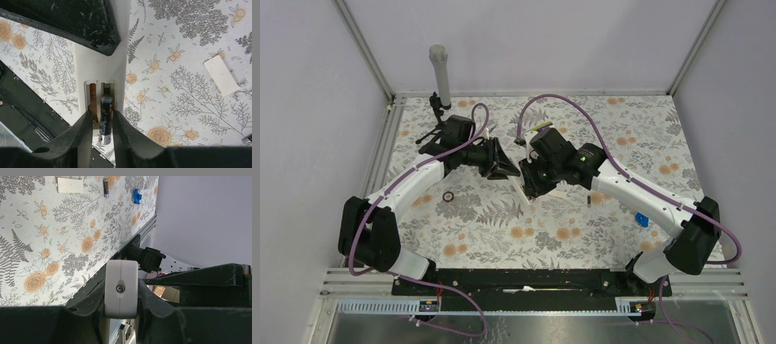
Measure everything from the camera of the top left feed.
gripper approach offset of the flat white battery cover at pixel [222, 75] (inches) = 5
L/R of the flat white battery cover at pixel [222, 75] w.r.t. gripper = right
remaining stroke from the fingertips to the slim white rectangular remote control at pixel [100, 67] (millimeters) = 10
